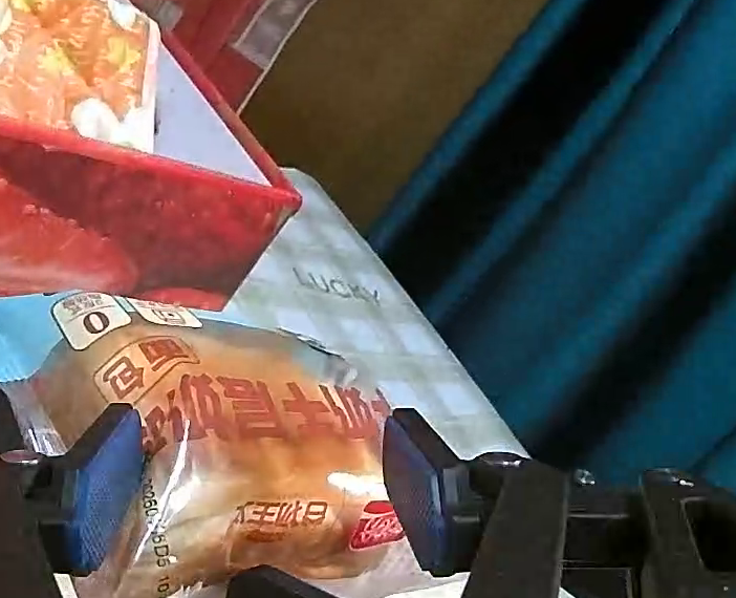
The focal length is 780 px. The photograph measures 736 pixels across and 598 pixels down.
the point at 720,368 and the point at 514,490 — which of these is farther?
the point at 720,368

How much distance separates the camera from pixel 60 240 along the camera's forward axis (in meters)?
0.258

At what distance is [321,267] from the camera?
59.3 centimetres

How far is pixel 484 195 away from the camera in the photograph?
844mm

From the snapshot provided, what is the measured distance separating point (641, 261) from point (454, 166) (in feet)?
1.013

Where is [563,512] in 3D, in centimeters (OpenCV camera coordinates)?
(2.4, 2.6, 9.0)

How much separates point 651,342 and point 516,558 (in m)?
0.556

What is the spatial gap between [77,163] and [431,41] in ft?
1.882

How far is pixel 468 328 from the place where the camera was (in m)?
0.741

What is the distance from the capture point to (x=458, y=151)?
2.767ft

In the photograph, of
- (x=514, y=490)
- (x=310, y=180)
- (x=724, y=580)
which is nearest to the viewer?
(x=724, y=580)

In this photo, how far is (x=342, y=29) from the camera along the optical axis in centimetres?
68.9

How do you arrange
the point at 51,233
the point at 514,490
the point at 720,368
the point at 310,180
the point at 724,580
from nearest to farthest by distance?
the point at 724,580, the point at 514,490, the point at 51,233, the point at 720,368, the point at 310,180

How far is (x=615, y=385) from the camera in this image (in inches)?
24.01

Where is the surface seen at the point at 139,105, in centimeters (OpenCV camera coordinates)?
(-9.6, -8.1, 30.9)

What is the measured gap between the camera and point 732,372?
0.543m

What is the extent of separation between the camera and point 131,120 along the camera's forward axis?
1.004ft

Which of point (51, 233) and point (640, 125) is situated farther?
point (640, 125)

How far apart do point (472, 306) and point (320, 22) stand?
309 millimetres

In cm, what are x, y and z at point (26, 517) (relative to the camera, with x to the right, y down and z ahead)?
(-3.8, 2.6, 8.0)

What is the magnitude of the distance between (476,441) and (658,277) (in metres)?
0.198

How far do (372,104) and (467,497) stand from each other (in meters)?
0.703

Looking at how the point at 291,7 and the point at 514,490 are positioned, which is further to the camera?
the point at 291,7
